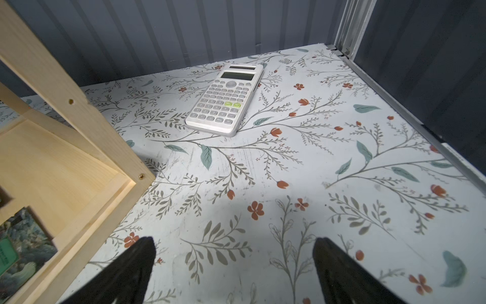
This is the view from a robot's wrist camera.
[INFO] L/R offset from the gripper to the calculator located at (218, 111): left by 3 centimetres
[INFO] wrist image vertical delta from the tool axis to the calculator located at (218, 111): up by 2 centimetres
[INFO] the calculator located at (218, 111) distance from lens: 26 centimetres
